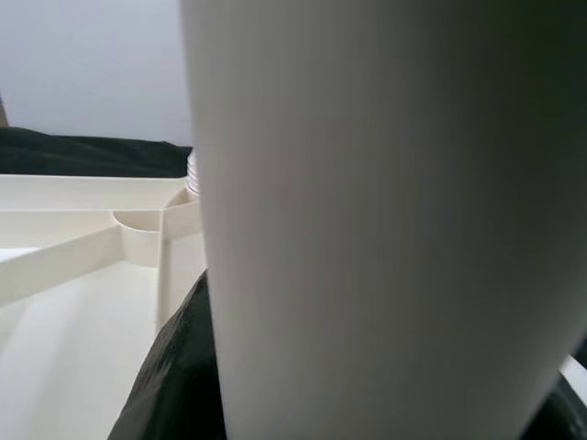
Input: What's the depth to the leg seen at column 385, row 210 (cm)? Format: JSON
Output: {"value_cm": 5.3}
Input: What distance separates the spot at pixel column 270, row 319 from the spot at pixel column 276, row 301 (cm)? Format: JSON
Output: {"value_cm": 0.4}
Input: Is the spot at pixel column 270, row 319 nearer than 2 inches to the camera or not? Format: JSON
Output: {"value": false}
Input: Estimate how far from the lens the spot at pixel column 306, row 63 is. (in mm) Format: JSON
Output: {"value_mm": 51}
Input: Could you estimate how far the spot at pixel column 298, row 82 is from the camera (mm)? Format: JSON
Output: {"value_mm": 53}
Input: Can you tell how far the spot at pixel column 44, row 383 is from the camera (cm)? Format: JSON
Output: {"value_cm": 22.9}
